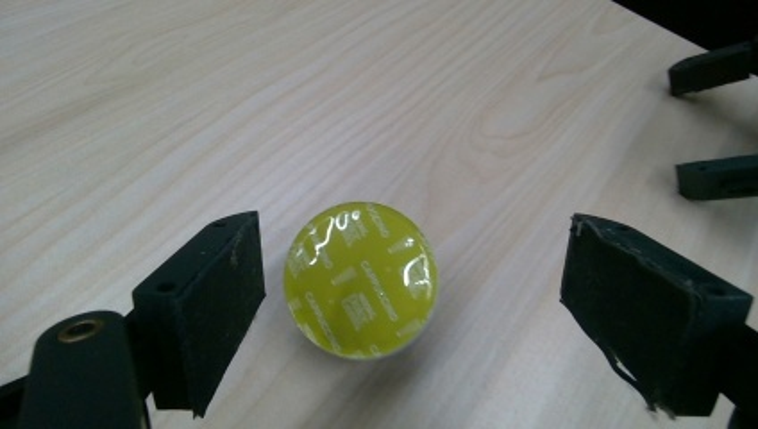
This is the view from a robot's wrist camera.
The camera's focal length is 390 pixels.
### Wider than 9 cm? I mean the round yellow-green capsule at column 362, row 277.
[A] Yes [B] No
[B] No

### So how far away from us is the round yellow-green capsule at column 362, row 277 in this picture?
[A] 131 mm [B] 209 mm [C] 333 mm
[A] 131 mm

